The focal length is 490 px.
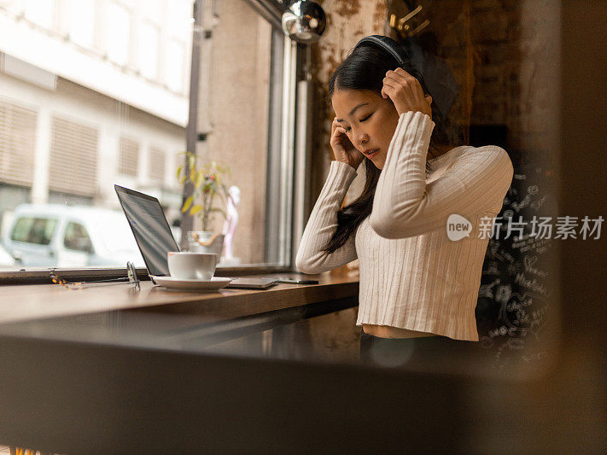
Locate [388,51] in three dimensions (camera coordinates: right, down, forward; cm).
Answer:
(10, -21, 58)

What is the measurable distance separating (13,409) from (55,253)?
0.59 metres

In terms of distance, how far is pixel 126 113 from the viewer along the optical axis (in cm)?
114

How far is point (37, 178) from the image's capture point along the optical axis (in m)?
1.00

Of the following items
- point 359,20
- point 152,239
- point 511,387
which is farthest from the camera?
point 152,239

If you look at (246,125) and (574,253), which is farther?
(246,125)

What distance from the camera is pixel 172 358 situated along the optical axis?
0.43 m

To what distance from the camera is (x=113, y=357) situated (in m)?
0.44

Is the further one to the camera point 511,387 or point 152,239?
point 152,239

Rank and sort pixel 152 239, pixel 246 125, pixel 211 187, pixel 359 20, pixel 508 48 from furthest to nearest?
pixel 211 187 > pixel 246 125 > pixel 152 239 > pixel 359 20 > pixel 508 48

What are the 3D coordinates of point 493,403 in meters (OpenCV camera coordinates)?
(0.15, 0.14, 0.38)

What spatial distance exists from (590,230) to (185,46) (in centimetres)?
124

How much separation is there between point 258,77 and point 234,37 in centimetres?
19

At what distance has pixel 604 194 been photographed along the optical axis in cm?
42

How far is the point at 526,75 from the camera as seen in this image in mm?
475

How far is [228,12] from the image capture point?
1.08 meters

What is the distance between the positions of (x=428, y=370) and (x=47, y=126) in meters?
0.97

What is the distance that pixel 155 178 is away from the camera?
4.08ft

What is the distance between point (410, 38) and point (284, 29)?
37cm

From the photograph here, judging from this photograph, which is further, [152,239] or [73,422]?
[152,239]

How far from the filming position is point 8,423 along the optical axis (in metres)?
0.44

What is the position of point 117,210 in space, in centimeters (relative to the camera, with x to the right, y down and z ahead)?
(-41, -4, 108)

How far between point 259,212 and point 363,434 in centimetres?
67
